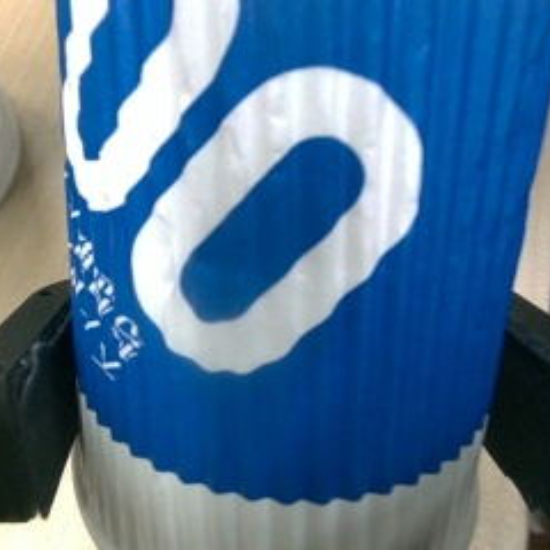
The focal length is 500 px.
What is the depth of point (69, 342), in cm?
7.8
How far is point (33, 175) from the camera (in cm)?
17.4
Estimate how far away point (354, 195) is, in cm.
4.5
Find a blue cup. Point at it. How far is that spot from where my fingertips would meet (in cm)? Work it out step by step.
Where the fingertips would meet: at (262, 308), depth ~ 11.4 cm
Blue cup: at (283, 250), depth ~ 4.6 cm
Forward = object depth - fingertip depth = 4.6 - 11.4 = -6.8 cm
Right of the fingertips ~ -0.4 cm
Down from the fingertips ~ -1.0 cm
Distance = sqrt(forward**2 + right**2 + down**2) = sqrt((-6.8)**2 + (-0.4)**2 + (-1.0)**2) = 6.9 cm
